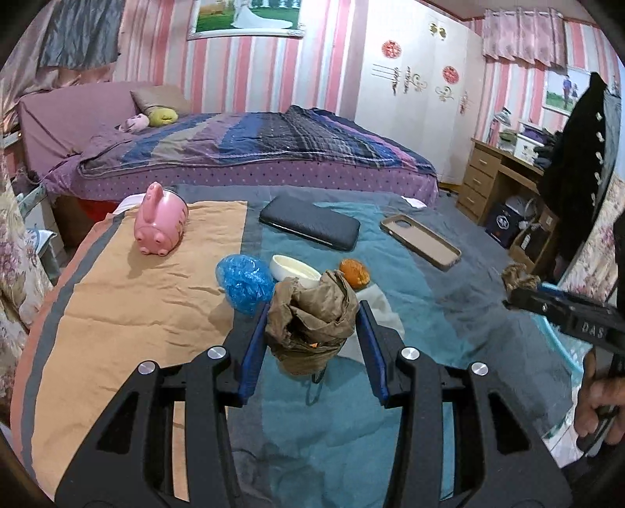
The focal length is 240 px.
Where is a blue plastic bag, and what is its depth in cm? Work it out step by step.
Location: (246, 279)
Edges: (225, 292), (269, 270)
Apparent size = sqrt((269 - 225)^2 + (292 - 270)^2) = 49 px
Real size: about 5.0 cm
Depth = focal length * real size / apparent size = 240 * 5.0 / 49 = 24.5 cm
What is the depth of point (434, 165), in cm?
237.9
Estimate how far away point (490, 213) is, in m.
1.704
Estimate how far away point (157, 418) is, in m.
0.046
